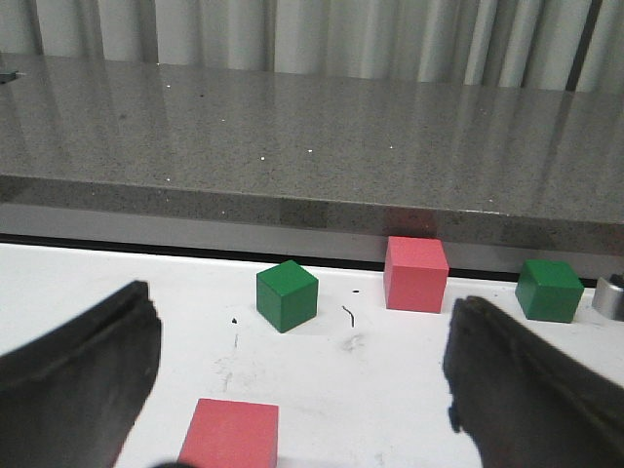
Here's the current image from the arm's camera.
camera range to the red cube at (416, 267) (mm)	507
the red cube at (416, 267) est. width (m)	0.068
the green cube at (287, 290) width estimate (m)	0.074
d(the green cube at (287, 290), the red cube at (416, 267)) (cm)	14.0
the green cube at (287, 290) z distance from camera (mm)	480
